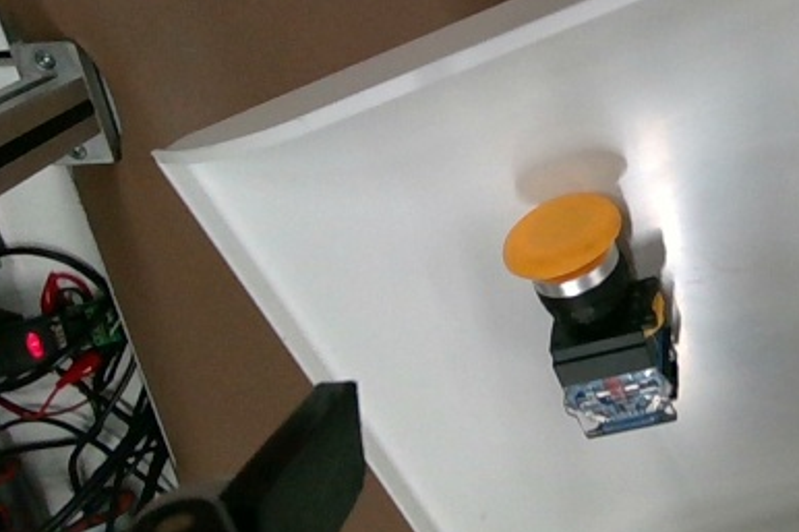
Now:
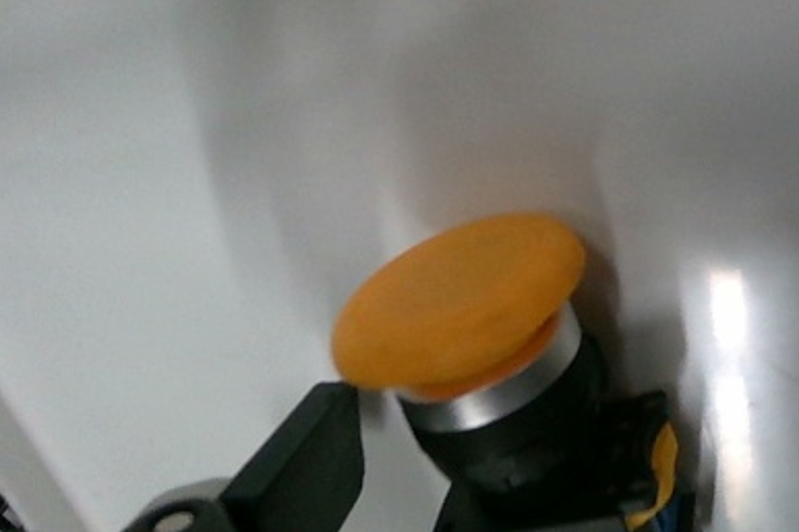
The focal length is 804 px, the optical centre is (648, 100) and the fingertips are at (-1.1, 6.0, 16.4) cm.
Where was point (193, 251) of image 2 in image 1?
[399, 216]
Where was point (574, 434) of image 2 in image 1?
[617, 297]
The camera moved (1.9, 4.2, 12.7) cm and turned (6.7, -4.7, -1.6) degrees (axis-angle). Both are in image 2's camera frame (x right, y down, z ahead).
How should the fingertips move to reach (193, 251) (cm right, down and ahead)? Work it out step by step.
In image 1: (399, 216)
Lens distortion: small
Without the rotation = (399, 216) rotated by (-6.7, 4.7, 1.6) degrees = (460, 304)
Shift in x = 460 - 193 = 267 px
Pixels from centre = 460 - 648 = -188 px
Depth = (focal length * move right - pixels from centre * move ahead) / shift = (804 * 1.9 - (-188) * 12.7) / 267 = (1527.6 - (-2387.6)) / 267 = 3915.2 / 267 = 14.7 cm
Right of the camera = (x - centre x) * depth / focal length = (193 - 648) * 14.7 / 804 = -8.3 cm
Down from the camera = (y - centre y) * depth / focal length = (251 - 100) * 14.7 / 804 = 2.8 cm
From the fingertips = (right, down, depth) - fingertips = (-8.3, 2.8, 14.7) - (-1.1, 6.0, 16.4) = (-7.2, -3.2, -1.7) cm
Would closing now pinch that exact spot? no
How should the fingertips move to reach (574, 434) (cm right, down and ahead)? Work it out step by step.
In image 1: (617, 297)
Lens distortion: small
Without the rotation = (617, 297) rotated by (-6.7, 4.7, 1.6) degrees = (676, 400)
Shift in x = 676 - 574 = 102 px
Pixels from centre = 676 - 648 = 28 px
Depth = (focal length * move right - pixels from centre * move ahead) / shift = (804 * 1.9 - 28 * 12.7) / 102 = (1527.6 - 355.6) / 102 = 1172 / 102 = 11.5 cm
Right of the camera = (x - centre x) * depth / focal length = (574 - 648) * 11.5 / 804 = -1.1 cm
Down from the camera = (y - centre y) * depth / focal length = (434 - 100) * 11.5 / 804 = 4.8 cm
From the fingertips = (right, down, depth) - fingertips = (-1.1, 4.8, 11.5) - (-1.1, 6.0, 16.4) = (0.0, -1.2, -4.9) cm
Would closing now pinch that exact spot? maybe
